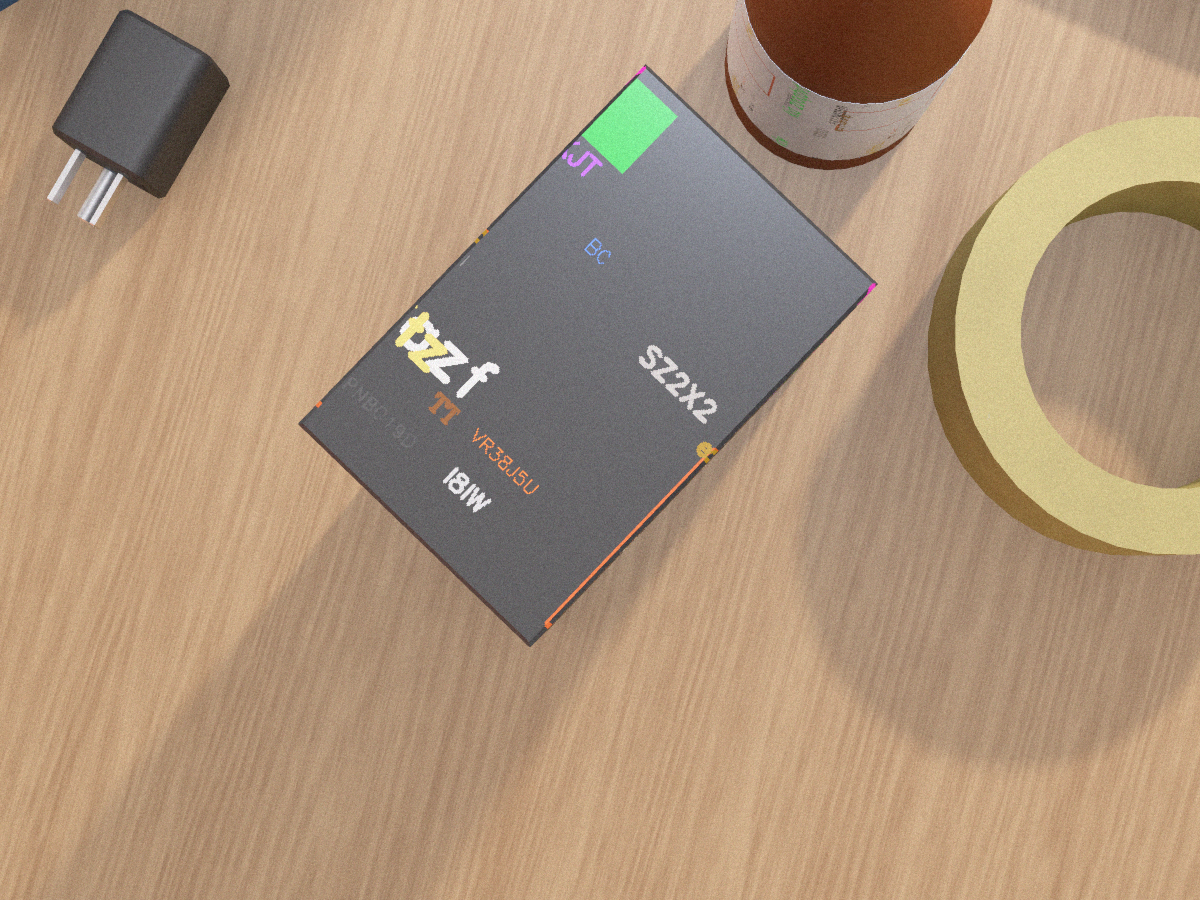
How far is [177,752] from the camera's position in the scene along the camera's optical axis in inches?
23.19

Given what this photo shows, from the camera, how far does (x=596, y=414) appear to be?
0.432 metres

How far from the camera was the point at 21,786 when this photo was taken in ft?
1.932

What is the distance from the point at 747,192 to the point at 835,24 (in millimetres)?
68

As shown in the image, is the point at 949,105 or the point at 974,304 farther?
the point at 949,105

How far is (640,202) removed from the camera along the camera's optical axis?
0.434 m

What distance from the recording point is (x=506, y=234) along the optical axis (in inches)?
17.08

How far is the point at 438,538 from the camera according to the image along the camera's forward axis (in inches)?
16.96

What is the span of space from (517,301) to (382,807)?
0.202m

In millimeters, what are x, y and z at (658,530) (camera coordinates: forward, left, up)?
(592, -16, -21)

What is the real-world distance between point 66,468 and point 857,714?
220 millimetres

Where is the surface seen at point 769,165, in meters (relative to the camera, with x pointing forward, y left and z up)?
(0.597, -0.045, 0.076)

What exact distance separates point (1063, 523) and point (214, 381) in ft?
0.738

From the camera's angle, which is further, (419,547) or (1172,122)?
(419,547)

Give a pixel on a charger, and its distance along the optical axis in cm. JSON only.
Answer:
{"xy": [136, 113], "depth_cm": 56.4}

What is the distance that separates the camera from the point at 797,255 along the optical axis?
1.422 ft

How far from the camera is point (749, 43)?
1.723 ft
